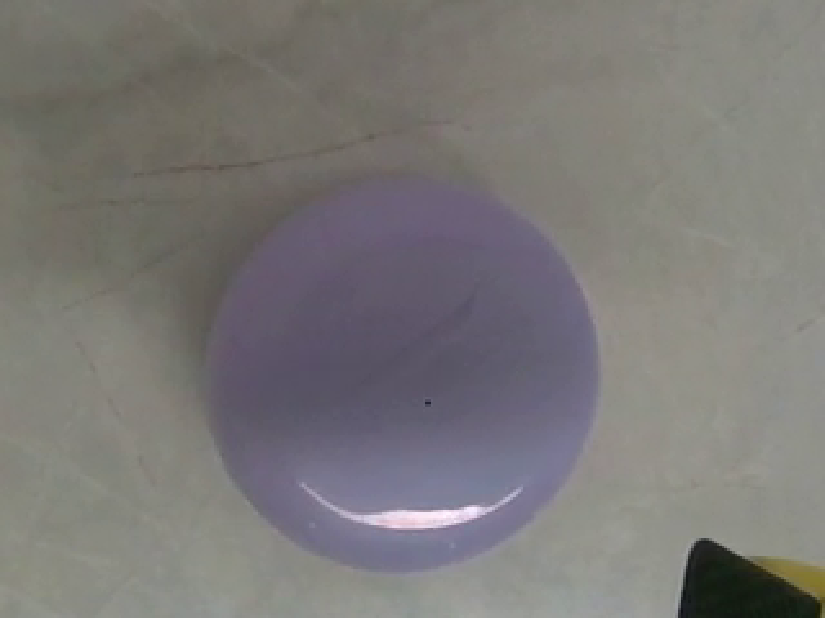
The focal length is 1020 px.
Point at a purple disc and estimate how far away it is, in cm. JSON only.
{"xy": [406, 341], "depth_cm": 11.8}
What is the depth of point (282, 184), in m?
0.134
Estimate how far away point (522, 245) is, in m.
0.122
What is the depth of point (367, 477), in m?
0.119
